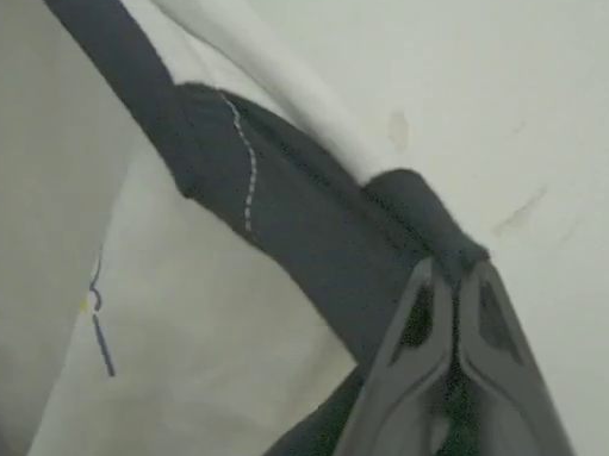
> How far away does point (474,162) sit from the point where this was shot?
Approximately 21.5 cm
> what depth is point (501,55) at
Approximately 19.9 cm
> what is distance of point (424,106) to the camera
Approximately 22.3 cm
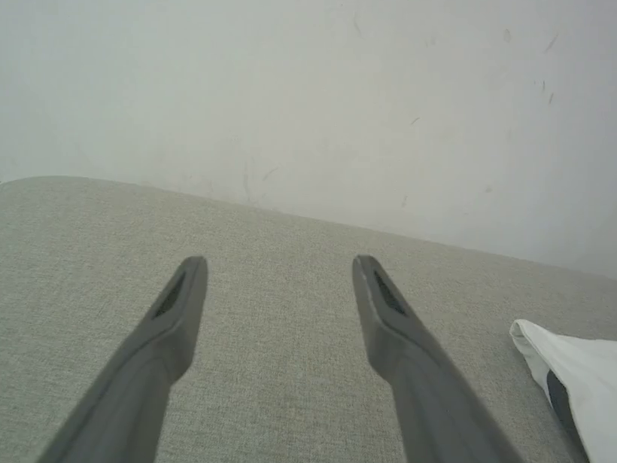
> How far away does point (249,226) sit from the point where this was shot?
Approximately 41.6 cm
> what depth is point (28,99) at
Approximately 56.1 cm
> what is distance of point (152,194) to the camera
Approximately 45.2 cm
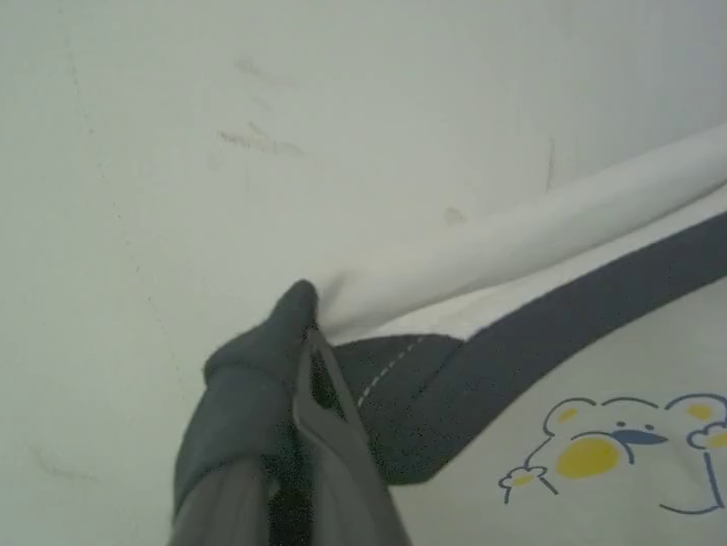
> How far away does point (577,32) sit from the point where this was shot?
Approximately 22.7 cm
> what depth is point (676,99) at
Approximately 26.7 cm
> what is distance of point (108,492) to the camera
Approximately 19.3 cm
